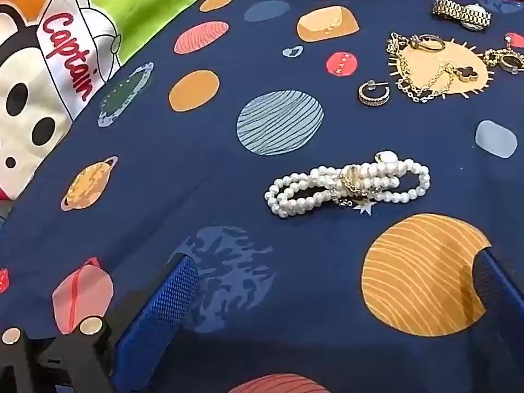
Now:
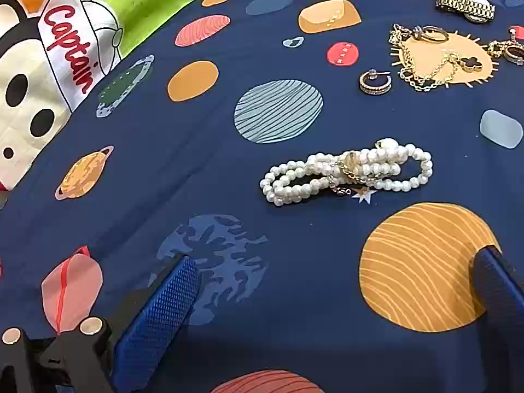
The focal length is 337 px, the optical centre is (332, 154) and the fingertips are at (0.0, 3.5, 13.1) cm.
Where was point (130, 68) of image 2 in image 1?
[130, 76]
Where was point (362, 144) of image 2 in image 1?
[363, 155]
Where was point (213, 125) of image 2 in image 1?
[216, 137]
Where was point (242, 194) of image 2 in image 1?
[248, 206]
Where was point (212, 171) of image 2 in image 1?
[217, 183]
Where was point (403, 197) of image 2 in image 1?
[402, 208]
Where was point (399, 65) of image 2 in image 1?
[396, 76]
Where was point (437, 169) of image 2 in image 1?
[434, 181]
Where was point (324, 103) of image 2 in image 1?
[325, 114]
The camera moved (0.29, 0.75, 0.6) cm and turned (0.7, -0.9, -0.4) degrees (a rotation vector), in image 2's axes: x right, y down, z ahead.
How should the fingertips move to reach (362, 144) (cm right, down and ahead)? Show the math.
Match in image 1: (363, 155)
Lens distortion: too large to triangulate
Depth by eye: about 15.5 cm
Right of the camera = (x - centre x) * depth / focal length = (362 - 332) * 15.5 / 337 = 1.4 cm
Down from the camera = (y - centre y) * depth / focal length = (144 - 154) * 15.5 / 337 = -0.5 cm
From the fingertips = (right, down, depth) - fingertips = (1.4, -0.5, 15.5) - (0.0, 3.5, 13.1) = (1.4, -4.0, 2.4) cm
Between the fingers? no
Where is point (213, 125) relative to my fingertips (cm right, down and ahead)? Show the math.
Match in image 1: (216, 137)
Lens distortion: small
Without the rotation = (216, 137) rotated by (-0.7, 0.9, 0.4) degrees = (222, 140)
Disparity in y = 140 - 125 = 15 px
Pixels from centre = 140 - 154 = -14 px
Depth = (focal length * move down - pixels from centre * move ahead) / disparity = (337 * 0.75 - (-14) * 0.6) / 15 = (252.75 - (-8.4)) / 15 = 261.15 / 15 = 17.4 cm
Right of the camera: about -6.4 cm
Down from the camera: about -1.5 cm
From the fingertips = (right, down, depth) - fingertips = (-6.4, -1.5, 17.4) - (0.0, 3.5, 13.1) = (-6.4, -5.0, 4.3) cm
Between the fingers? no
